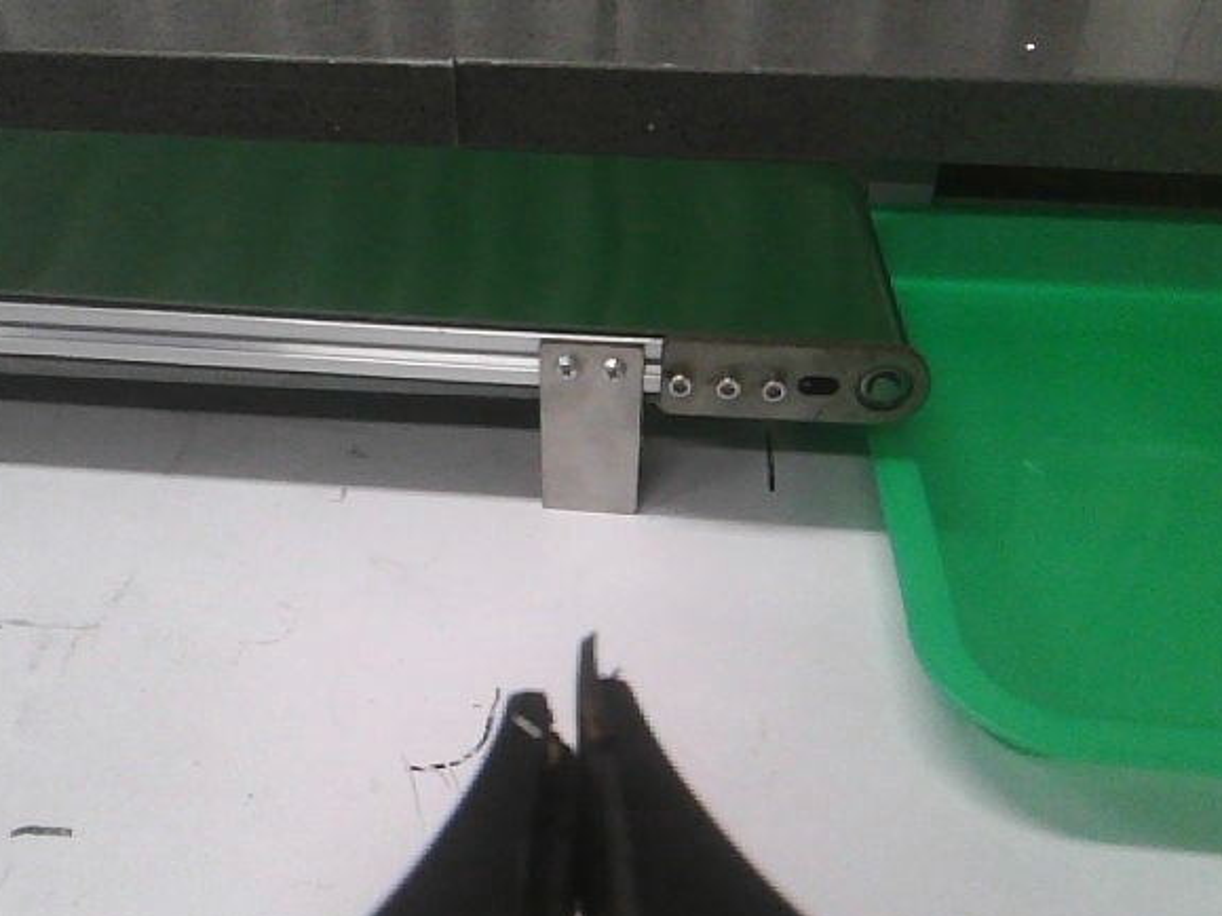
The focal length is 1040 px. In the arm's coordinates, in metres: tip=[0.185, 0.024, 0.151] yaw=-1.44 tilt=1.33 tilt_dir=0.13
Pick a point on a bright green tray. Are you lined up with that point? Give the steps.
Bright green tray: at (1058, 486)
Where the gripper would land if lowered vertically: below the image
Error right in the image ≈ 0.176 m
Error up in the image ≈ 0.230 m
Image right, in the arm's axes = (cos(yaw), sin(yaw)) = (cos(-1.44), sin(-1.44)) = (0.130, -0.991)
Image up, in the arm's axes = (-sin(yaw), cos(yaw)) = (0.991, 0.130)
Move = error right * image right + error up * image up = 0.176 * (0.130, -0.991) + 0.230 * (0.991, 0.130) = (0.251, -0.145) m
New position = tip + move = (0.185, 0.024) + (0.251, -0.145) = (0.436, -0.121) m
Distance to move = sqrt(0.251^2 + (-0.145)^2) = 0.290 m
Lined up (within 0.02 m)? 0.290 >= 0.02, so no
